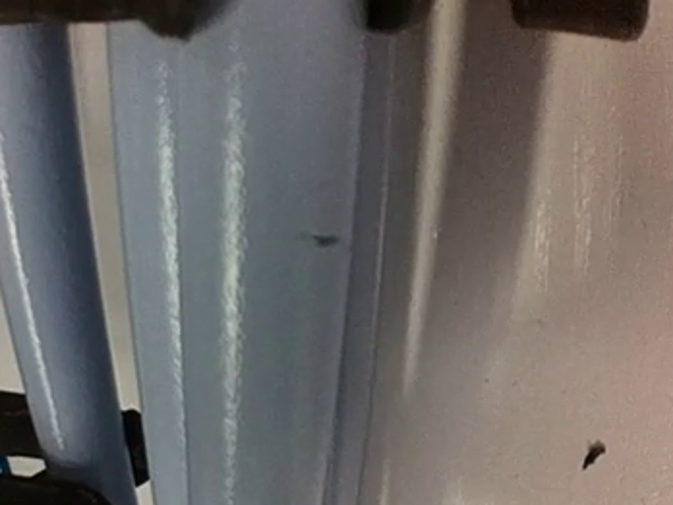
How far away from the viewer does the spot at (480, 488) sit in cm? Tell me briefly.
The distance from the camera to the spot at (480, 488) is 9.8cm.
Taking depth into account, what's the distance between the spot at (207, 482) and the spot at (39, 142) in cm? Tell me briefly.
Measured in 3D, the distance from the spot at (207, 482) to the spot at (39, 142) is 3.9cm.
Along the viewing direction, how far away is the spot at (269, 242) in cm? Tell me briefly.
From the viewpoint of this photo, the spot at (269, 242) is 5.0cm away.
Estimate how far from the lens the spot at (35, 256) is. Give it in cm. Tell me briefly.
The spot at (35, 256) has a depth from the camera of 7.0cm.
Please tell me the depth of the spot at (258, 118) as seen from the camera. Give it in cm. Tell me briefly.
From the viewpoint of this photo, the spot at (258, 118) is 4.7cm away.
